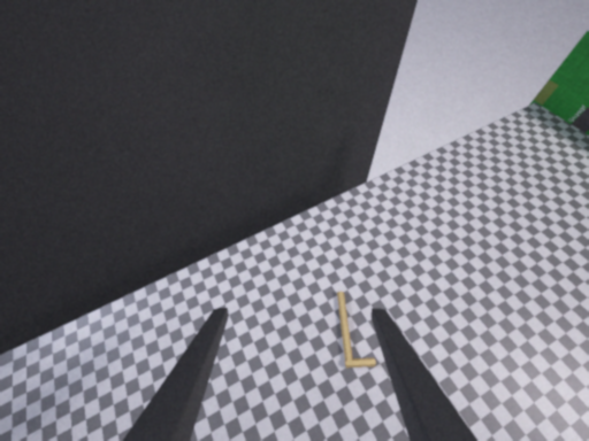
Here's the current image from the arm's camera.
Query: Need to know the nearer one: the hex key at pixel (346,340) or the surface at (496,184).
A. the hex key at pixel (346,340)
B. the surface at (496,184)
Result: A
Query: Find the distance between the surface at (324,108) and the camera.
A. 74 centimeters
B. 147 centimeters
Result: A
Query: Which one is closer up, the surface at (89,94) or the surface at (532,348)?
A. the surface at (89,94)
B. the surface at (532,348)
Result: B
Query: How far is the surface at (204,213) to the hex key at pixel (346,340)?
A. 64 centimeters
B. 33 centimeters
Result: A
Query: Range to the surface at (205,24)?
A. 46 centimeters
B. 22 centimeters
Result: A
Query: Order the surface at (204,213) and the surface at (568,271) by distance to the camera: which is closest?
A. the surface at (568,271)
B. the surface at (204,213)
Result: A
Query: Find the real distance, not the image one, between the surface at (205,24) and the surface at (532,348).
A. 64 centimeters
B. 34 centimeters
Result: A
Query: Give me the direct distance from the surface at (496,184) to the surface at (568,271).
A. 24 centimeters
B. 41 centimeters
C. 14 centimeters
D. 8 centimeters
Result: C
